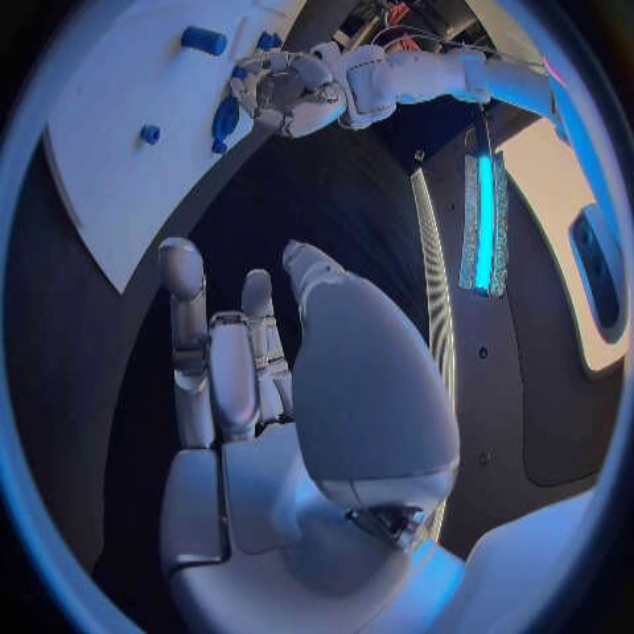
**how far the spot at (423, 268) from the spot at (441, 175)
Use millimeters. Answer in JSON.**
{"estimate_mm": 1275}

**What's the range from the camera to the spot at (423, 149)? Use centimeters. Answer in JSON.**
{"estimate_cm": 210.1}

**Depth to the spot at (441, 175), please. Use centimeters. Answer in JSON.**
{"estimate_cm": 186.8}

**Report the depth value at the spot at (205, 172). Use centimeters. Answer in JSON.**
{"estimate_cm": 24.2}

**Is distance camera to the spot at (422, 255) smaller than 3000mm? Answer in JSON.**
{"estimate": true}

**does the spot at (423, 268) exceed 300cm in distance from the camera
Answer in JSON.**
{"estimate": false}

